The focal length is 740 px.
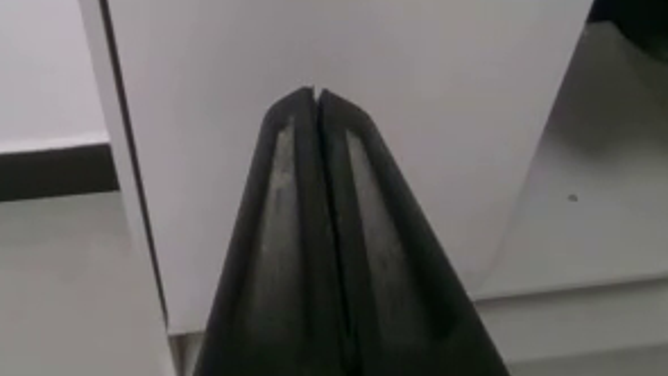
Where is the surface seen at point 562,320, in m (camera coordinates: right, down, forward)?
(0.197, 0.114, 0.677)

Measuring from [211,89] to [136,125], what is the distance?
41 millimetres

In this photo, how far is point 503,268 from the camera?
1.866 feet

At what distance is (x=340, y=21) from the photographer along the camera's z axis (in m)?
0.33

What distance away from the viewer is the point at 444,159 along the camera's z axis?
41.7 cm

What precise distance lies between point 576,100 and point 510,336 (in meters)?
0.21

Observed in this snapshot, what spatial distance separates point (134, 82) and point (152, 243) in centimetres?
12.1

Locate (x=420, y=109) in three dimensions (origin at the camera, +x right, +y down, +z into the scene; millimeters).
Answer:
(43, -40, 382)

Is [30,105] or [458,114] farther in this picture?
[30,105]

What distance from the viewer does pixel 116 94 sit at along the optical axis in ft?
1.07

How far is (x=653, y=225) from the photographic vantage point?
60.5 cm

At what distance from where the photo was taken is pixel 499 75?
375 millimetres

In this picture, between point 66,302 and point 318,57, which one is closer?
point 318,57

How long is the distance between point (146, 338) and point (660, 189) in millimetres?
438

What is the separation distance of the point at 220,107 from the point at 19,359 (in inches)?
14.76

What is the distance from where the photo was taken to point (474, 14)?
34.2 centimetres

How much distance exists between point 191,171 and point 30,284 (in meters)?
0.34

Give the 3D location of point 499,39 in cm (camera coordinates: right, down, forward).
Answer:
(7.8, -7.1, 35.8)

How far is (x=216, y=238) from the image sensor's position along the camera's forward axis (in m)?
0.42

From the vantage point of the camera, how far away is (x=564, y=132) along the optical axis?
64.6 centimetres
